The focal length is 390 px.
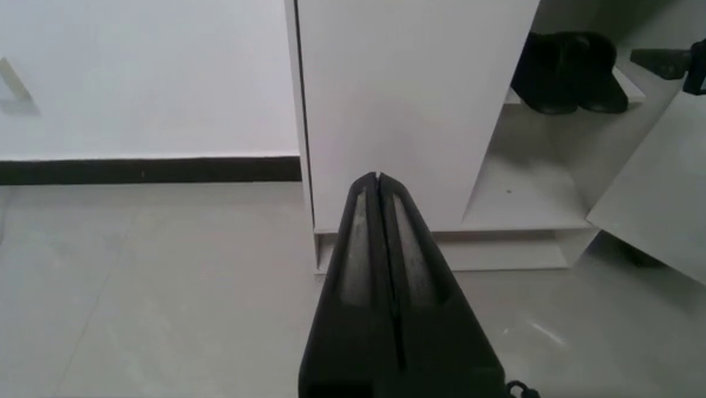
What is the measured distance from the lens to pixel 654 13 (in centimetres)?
41.6

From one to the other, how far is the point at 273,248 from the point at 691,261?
1.784 ft

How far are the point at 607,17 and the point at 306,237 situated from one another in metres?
0.509

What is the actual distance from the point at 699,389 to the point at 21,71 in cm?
101.6

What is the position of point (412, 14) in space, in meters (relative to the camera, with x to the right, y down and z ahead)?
(0.046, -0.145, 0.302)

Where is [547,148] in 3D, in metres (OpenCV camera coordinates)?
(0.297, -0.078, 0.591)

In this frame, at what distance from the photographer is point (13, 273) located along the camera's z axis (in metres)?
0.559

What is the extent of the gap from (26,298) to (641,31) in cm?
87.1

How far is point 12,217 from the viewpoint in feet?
2.019

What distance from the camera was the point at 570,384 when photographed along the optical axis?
1.638 feet

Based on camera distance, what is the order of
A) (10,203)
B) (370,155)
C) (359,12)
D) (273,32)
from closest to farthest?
(359,12) → (370,155) → (273,32) → (10,203)

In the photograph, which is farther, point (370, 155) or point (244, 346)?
point (244, 346)

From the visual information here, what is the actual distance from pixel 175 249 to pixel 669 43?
2.225 ft

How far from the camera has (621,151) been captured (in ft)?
1.493

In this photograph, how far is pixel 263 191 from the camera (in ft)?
2.178

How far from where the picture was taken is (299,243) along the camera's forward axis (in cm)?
60.5

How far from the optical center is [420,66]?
0.334 metres

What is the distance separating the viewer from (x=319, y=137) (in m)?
0.379

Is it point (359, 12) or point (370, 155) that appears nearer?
point (359, 12)

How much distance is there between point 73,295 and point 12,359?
0.099 meters

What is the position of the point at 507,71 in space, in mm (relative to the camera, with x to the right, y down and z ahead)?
(136, -113, 343)

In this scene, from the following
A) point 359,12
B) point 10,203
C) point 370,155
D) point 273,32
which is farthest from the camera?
point 10,203

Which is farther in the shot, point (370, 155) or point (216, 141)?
point (216, 141)
